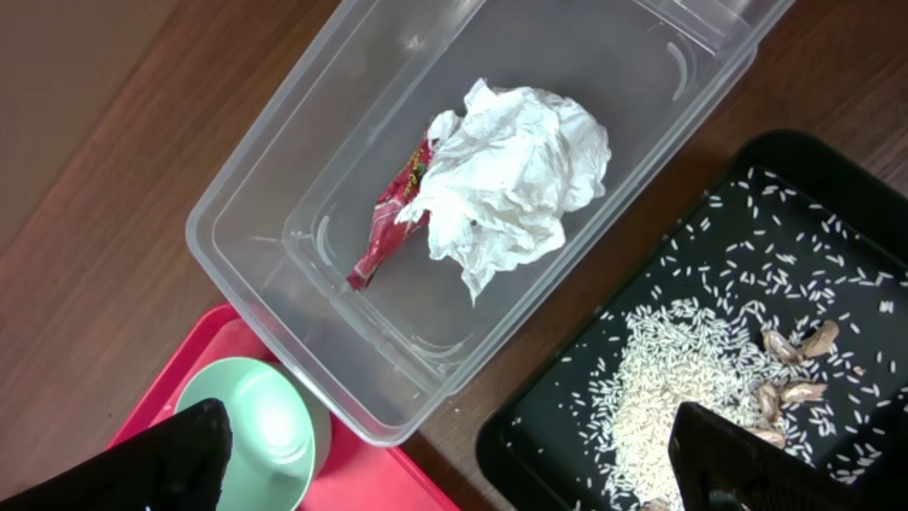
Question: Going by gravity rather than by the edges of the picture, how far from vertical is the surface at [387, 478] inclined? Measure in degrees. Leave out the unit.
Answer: 89

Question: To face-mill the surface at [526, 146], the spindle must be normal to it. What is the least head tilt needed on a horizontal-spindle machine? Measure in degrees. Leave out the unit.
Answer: 78

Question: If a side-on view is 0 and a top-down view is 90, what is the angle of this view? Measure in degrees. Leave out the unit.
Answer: 75

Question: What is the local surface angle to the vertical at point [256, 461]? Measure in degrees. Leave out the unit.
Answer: 63

